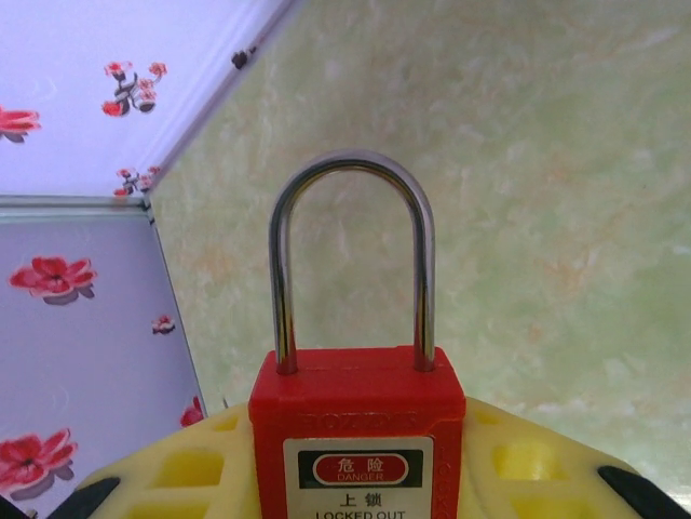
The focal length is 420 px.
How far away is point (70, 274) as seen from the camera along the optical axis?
27.65 inches

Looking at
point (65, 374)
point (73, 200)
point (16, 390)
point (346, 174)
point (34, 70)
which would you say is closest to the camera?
point (346, 174)

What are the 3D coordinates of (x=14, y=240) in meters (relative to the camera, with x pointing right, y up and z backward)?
(-0.533, 0.031, -0.664)

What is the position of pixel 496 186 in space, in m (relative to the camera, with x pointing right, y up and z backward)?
(0.115, 0.057, -0.327)

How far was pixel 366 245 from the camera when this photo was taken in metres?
0.419

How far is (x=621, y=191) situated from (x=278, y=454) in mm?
286

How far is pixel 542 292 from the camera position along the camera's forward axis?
0.311 meters

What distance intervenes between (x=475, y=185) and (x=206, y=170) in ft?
1.348

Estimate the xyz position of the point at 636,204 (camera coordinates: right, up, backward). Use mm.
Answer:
(185, 36, -267)

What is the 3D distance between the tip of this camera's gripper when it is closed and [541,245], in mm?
261

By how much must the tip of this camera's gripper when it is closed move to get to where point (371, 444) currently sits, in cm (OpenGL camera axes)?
(0.2, 0.4, 1.9)

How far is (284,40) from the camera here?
47.1cm

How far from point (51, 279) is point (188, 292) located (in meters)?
0.229

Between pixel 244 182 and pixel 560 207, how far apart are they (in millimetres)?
384

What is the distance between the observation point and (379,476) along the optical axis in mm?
62

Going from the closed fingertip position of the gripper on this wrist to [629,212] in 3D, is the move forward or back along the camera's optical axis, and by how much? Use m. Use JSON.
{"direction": "forward", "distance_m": 0.177}

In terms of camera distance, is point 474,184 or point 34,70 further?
point 34,70

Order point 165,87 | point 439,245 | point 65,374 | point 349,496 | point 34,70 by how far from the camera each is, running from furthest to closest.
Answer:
point 65,374, point 165,87, point 34,70, point 439,245, point 349,496

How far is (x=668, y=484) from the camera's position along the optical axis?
10.63 inches

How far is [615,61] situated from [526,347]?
0.206 metres

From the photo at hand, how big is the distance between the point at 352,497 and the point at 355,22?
427mm

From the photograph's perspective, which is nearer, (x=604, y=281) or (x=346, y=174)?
(x=604, y=281)

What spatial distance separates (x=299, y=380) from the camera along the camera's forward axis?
0.254ft

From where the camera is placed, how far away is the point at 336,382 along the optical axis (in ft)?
0.252

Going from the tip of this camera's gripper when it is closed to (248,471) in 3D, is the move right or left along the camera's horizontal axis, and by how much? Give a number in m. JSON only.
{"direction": "left", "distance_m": 0.017}

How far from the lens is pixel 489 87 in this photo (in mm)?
323

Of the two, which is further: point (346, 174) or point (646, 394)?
point (346, 174)
